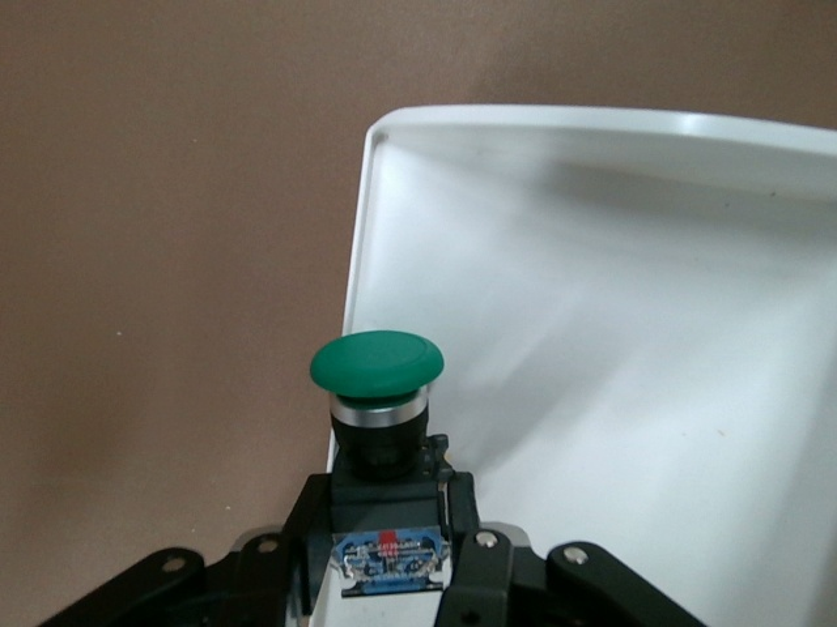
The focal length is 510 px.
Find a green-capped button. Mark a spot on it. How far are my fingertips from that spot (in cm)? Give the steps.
Where the fingertips would meet: pixel (388, 499), depth ≈ 16.4 cm
Green-capped button: pixel (373, 365), depth ≈ 14.3 cm
Ahead = object depth − fingertip depth = 14.3 − 16.4 = -2.1 cm
Right of the fingertips ≈ -0.3 cm
Down from the fingertips ≈ -4.6 cm
Straight-line distance = √(ahead² + right² + down²) = √((-2.1)² + (-0.3)² + (-4.6)²) = 5.1 cm
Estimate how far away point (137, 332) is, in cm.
26.0
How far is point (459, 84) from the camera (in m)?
0.232
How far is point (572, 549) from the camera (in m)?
0.109
